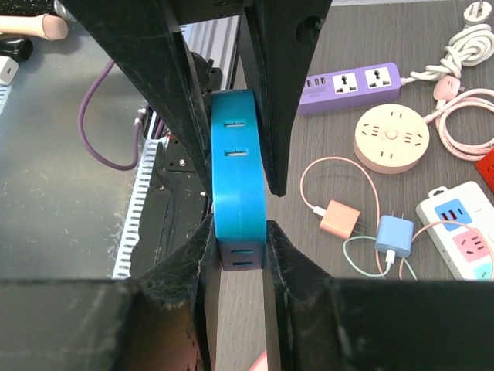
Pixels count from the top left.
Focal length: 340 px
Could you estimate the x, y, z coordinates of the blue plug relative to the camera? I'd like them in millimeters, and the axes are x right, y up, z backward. [187, -53, -431]
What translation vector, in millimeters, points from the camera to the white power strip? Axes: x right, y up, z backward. [270, -23, -424]
